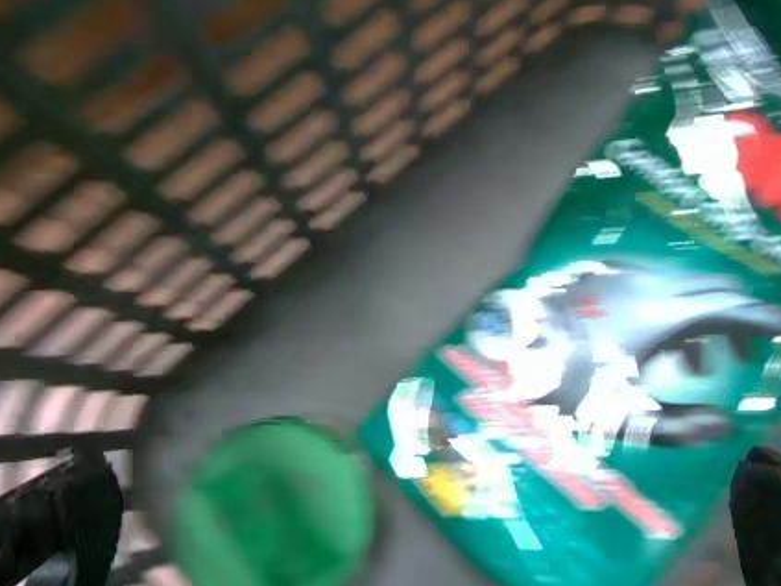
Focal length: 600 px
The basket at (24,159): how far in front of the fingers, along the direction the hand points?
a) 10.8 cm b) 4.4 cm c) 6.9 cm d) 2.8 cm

c

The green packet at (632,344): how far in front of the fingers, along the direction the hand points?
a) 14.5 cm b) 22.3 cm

a

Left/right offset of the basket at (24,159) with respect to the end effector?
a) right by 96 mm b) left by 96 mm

b

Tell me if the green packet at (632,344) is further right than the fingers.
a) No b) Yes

b

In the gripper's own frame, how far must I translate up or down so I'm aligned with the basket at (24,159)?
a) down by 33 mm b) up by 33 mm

b

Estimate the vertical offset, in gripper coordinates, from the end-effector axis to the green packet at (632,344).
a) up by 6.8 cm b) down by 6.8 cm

b

